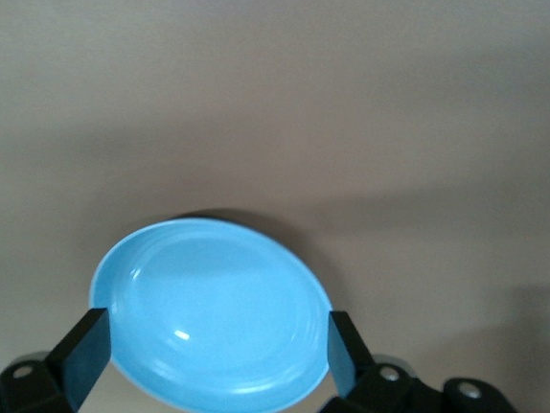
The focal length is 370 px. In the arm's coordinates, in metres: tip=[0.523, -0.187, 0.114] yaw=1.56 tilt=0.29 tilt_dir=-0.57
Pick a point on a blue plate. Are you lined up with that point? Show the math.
Blue plate: at (219, 312)
Where the gripper would land: (255, 207)
Error right in the picture ~ -0.030 m
Error up in the picture ~ -0.095 m
Picture right, in the arm's axes = (cos(yaw), sin(yaw)) = (cos(1.56), sin(1.56)) = (0.011, 1.000)
Picture up, in the arm's axes = (-sin(yaw), cos(yaw)) = (-1.000, 0.011)
Move = error right * picture right + error up * picture up = -0.030 * (0.011, 1.000) + (-0.095) * (-1.000, 0.011) = (0.095, -0.031) m
Target = tip + move = (0.523, -0.187) + (0.095, -0.031) = (0.618, -0.218) m
Length of the move = sqrt(0.095**2 + (-0.031)**2) = 0.100 m
Lined up (within 0.02 m)? 0.100 >= 0.02, so no
